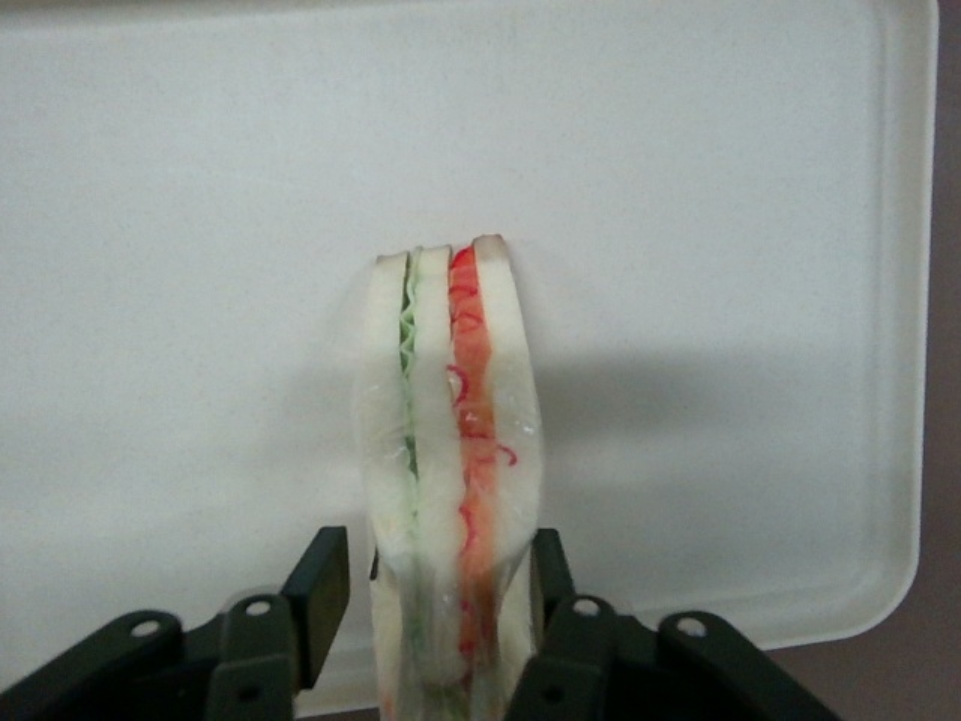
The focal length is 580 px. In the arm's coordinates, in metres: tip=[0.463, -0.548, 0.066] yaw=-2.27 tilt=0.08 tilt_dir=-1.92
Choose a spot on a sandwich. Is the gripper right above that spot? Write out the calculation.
Sandwich: pixel (452, 452)
Going straight down, the gripper lands at: (441, 554)
Gap right in the picture ≈ 0.004 m
Gap up in the picture ≈ 0.029 m
Picture right, in the arm's axes = (cos(yaw), sin(yaw)) = (cos(-2.27), sin(-2.27)) = (-0.644, -0.765)
Picture up, in the arm's axes = (-sin(yaw), cos(yaw)) = (0.765, -0.644)
Move = gap right × picture right + gap up × picture up = 0.004 × (-0.644, -0.765) + 0.029 × (0.765, -0.644) = (0.020, -0.022) m
Goal = tip + move = (0.463, -0.548) + (0.020, -0.022) = (0.483, -0.570) m
Length of the move = √(0.020² + (-0.022)²) = 0.030 m
Lined up (within 0.02 m)? 0.030 ≥ 0.02, so no
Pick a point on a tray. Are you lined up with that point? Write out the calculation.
Tray: pixel (676, 150)
Going straight down, the gripper lands at: (441, 554)
Gap right in the picture ≈ 0.088 m
Gap up in the picture ≈ 0.122 m
Picture right, in the arm's axes = (cos(yaw), sin(yaw)) = (cos(-2.27), sin(-2.27)) = (-0.644, -0.765)
Picture up, in the arm's axes = (-sin(yaw), cos(yaw)) = (0.765, -0.644)
Move = gap right × picture right + gap up × picture up = 0.088 × (-0.644, -0.765) + 0.122 × (0.765, -0.644) = (0.037, -0.146) m
Goal = tip + move = (0.463, -0.548) + (0.037, -0.146) = (0.500, -0.694) m
Length of the move = √(0.037² + (-0.146)²) = 0.151 m
Lined up (within 0.02 m)? 0.151 ≥ 0.02, so no
